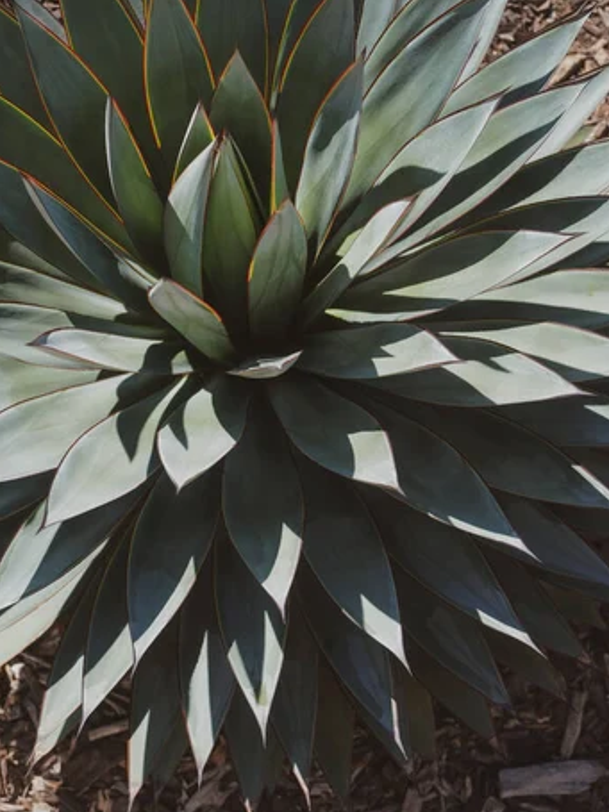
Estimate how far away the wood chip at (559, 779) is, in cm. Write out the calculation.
Opposite edges: (498, 783), (607, 773)
Real size: about 30.0 cm
Size in pixels = sqrt((607 - 498)^2 + (783 - 773)^2) = 109 px
Focal length: about 1010 px
Distance from the camera = focal length * real size / size in pixels = 1010 * 30.0 / 109 = 278.0 cm
